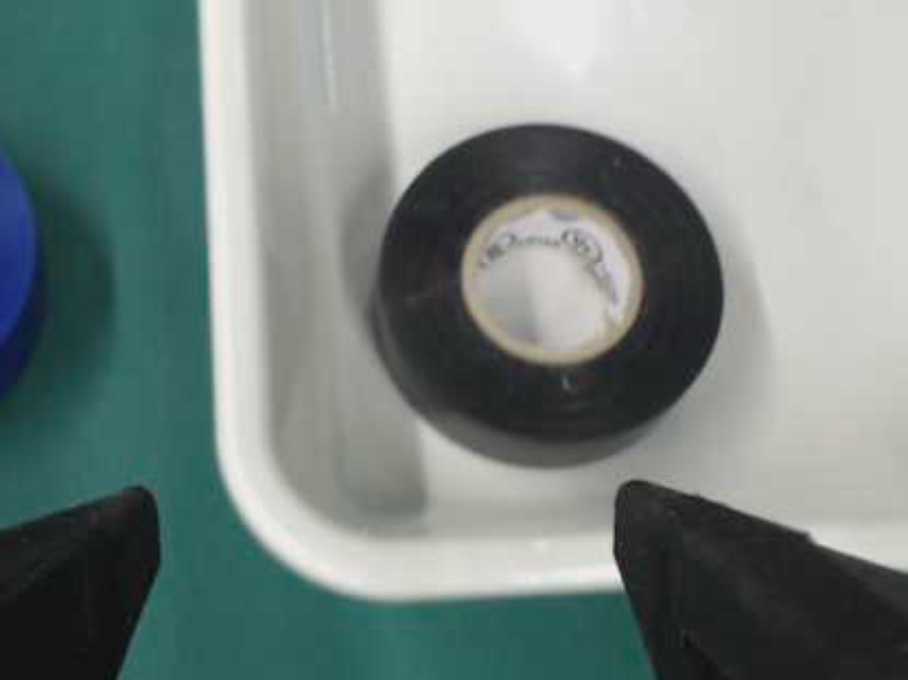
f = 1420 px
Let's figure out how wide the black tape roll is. Probably around 68 millimetres.
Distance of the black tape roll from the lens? I'd estimate 293 millimetres.
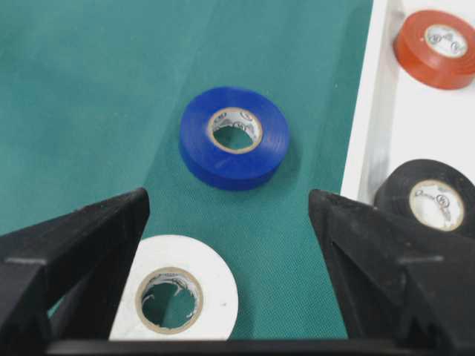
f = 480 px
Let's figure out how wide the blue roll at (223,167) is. Probably around 73 millimetres.
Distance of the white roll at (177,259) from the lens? I'd estimate 274 millimetres.
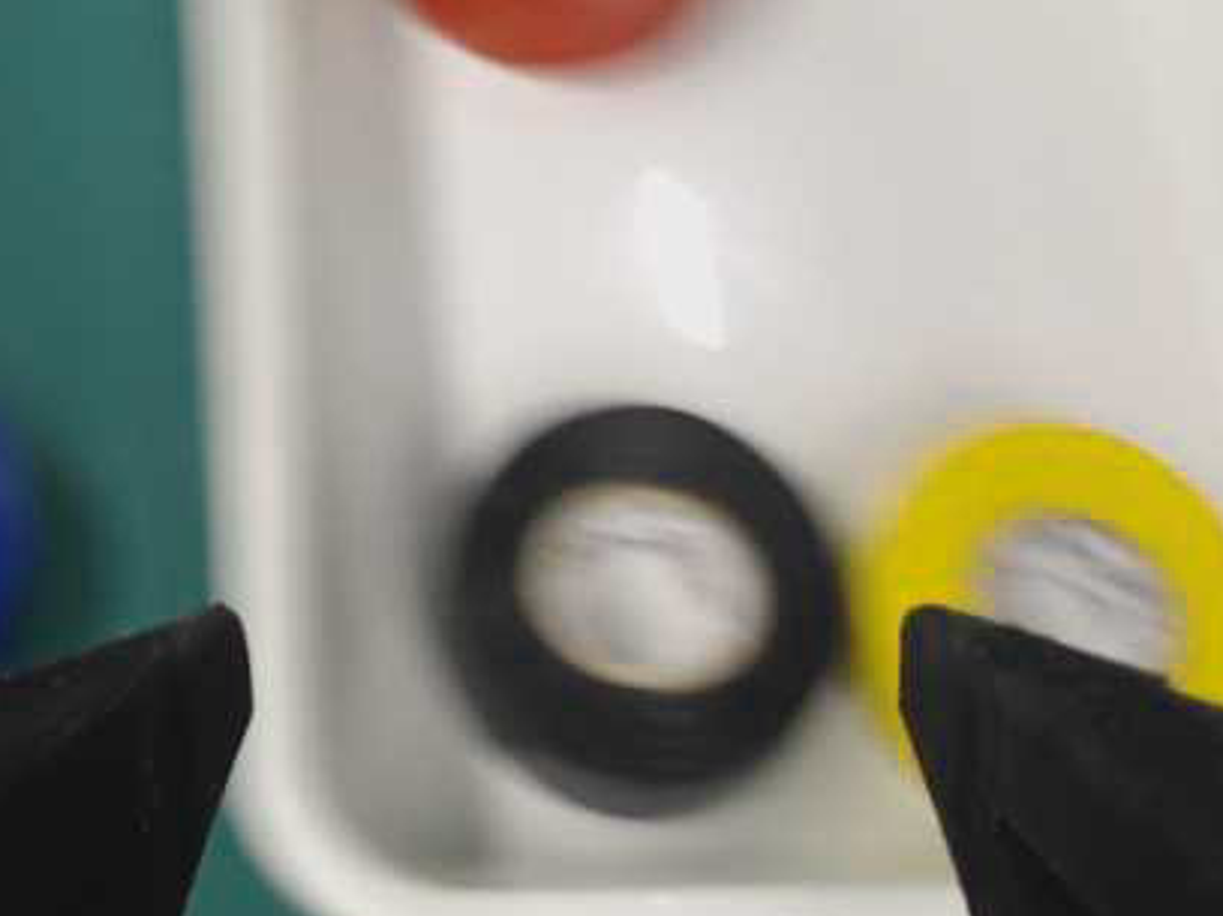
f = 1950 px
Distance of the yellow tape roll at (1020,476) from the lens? I'd estimate 350 millimetres.
